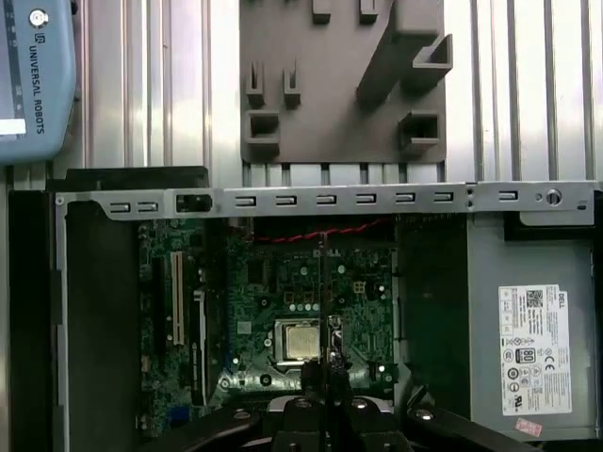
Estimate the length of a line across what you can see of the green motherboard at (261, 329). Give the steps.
True size ≈ 24.3 cm
Edge pixels: (141, 329), (393, 329)
Size in the image = 393 − 141 = 252 px
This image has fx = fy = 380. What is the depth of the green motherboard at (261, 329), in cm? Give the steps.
Depth = focal length × true size ÷ size in the image = 380 × 24.3 ÷ 252 = 36.6 cm
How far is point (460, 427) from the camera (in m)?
0.102
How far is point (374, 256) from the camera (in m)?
0.363
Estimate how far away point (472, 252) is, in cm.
22.4
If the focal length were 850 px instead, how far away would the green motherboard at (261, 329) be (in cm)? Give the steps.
Depth = focal length × true size ÷ size in the image = 850 × 24.3 ÷ 252 = 82.0 cm
